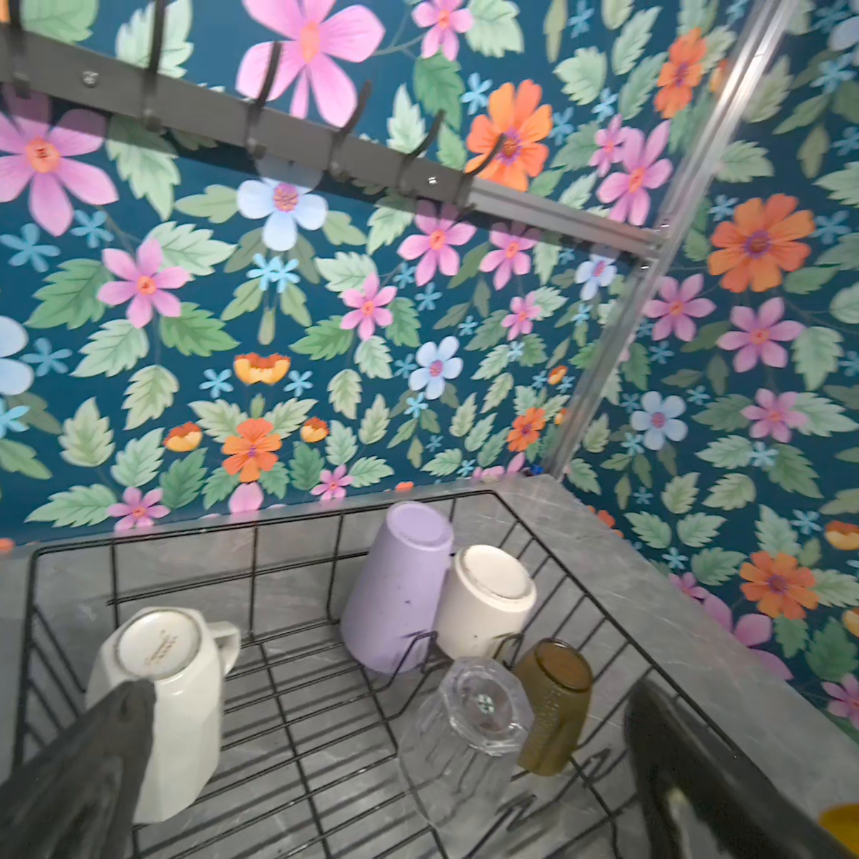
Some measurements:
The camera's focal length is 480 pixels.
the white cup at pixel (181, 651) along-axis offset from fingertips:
14.3 cm
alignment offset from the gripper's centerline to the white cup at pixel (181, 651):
left 12.2 cm and down 15.0 cm
